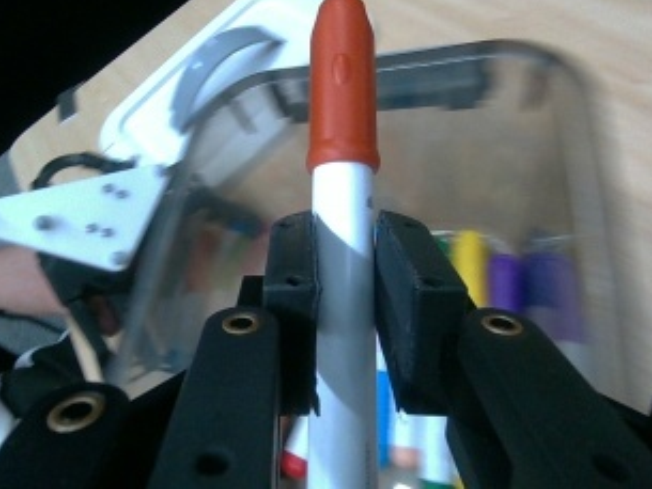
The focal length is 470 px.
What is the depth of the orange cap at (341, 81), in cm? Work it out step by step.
Actual span ~ 1.7 cm
Endpoints: (311, 81), (375, 81)
Apparent span = 375 - 311 = 64 px
Depth = focal length * actual span / apparent span = 470 * 1.7 / 64 = 12.5 cm
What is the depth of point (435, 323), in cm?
7.7
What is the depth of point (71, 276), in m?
0.249
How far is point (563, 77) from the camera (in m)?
0.166
